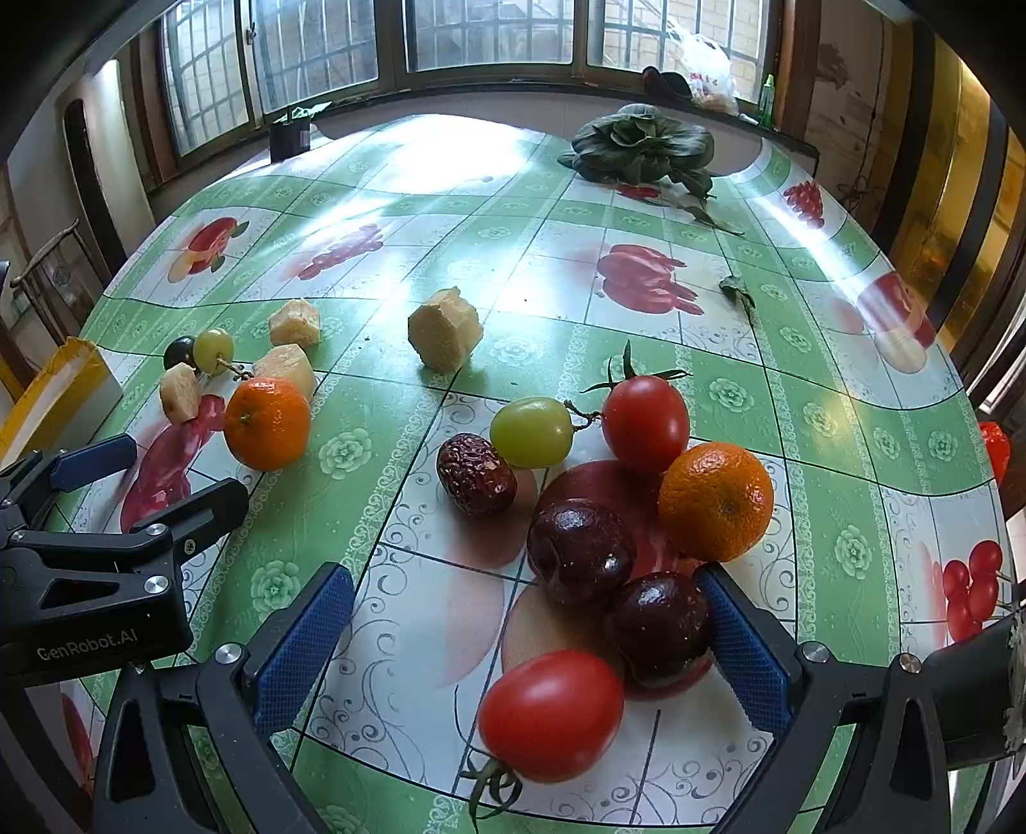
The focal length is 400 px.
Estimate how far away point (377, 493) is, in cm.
13.1
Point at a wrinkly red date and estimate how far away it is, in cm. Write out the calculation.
Location: (476, 475)
Endpoints: (447, 440), (504, 512)
Size in pixels = √((504 − 447)² + (512 − 440)²) = 92 px
True size ≈ 2.9 cm
Depth = focal length × true size ÷ size in pixels = 400 × 2.9 ÷ 92 = 12.6 cm
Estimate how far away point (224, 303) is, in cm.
22.2
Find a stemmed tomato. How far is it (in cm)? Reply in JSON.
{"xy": [645, 424], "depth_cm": 11.9}
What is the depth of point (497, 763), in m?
0.082
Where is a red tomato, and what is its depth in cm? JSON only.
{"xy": [550, 714], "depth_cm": 7.1}
